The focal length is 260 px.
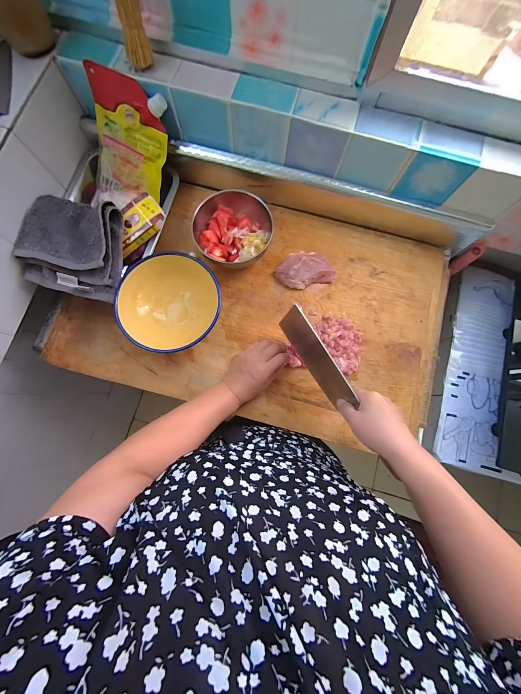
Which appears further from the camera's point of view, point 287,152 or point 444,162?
point 287,152

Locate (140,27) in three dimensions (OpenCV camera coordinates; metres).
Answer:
(-0.171, -0.456, 0.368)

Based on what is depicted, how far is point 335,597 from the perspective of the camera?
6.97 inches

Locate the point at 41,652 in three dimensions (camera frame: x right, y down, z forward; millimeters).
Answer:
(-115, 160, 135)

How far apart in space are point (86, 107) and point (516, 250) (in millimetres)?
894

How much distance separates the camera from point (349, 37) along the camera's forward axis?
0.365 m

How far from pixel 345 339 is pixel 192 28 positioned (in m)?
0.552

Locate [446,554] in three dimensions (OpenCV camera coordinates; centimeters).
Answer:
(19.0, 21.2, 26.3)

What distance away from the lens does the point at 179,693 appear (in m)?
0.126

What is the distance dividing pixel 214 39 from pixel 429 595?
725 mm

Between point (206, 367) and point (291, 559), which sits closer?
point (291, 559)

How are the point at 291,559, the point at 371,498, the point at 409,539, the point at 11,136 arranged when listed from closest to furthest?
the point at 291,559 → the point at 409,539 → the point at 371,498 → the point at 11,136

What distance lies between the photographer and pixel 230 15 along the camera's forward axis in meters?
0.373

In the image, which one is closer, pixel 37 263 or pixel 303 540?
pixel 303 540

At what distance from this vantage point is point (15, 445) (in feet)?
2.193

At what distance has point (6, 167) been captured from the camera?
390 mm

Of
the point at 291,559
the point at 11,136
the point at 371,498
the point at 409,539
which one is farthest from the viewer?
the point at 11,136

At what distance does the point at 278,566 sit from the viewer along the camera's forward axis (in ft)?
0.608

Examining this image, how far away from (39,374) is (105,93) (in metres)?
0.618

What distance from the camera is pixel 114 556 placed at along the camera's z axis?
0.614ft

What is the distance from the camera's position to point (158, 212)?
462 millimetres

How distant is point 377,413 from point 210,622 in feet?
0.888

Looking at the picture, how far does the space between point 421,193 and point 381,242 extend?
10.5cm
